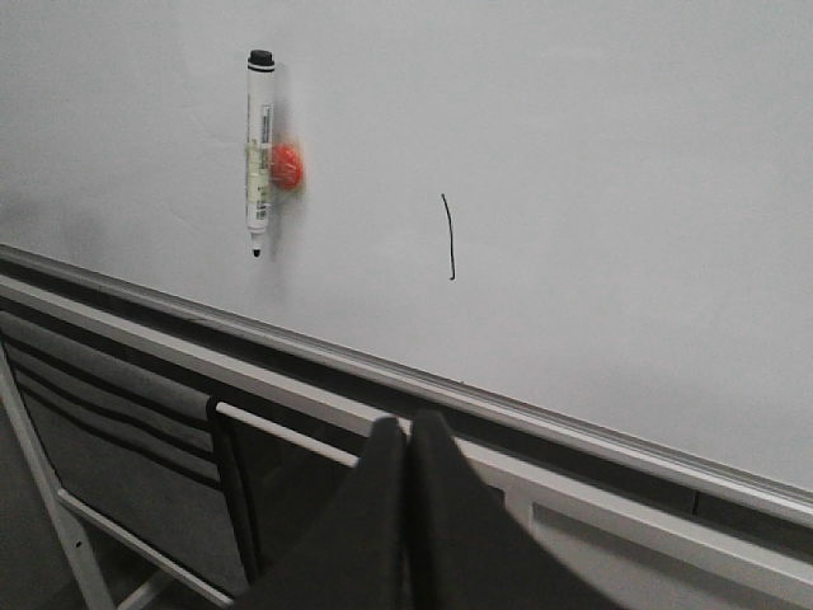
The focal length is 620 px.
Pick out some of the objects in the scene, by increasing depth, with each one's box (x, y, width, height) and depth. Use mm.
white marker: [246, 50, 28, 207]; 354 mm
red ball: [271, 144, 33, 47]; 392 mm

